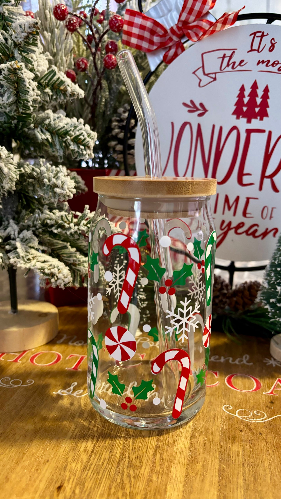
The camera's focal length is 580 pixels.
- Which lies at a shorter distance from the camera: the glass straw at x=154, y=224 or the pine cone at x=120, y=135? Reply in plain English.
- Should be the glass straw.
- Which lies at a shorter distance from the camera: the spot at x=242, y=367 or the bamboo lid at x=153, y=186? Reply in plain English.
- Should be the bamboo lid at x=153, y=186.
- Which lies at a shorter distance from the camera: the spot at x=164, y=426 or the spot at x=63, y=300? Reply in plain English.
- Should be the spot at x=164, y=426.
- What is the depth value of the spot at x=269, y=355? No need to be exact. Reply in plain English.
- Maybe 43 cm.
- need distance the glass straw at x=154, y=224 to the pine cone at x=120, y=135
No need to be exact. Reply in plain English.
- 18 cm or so.
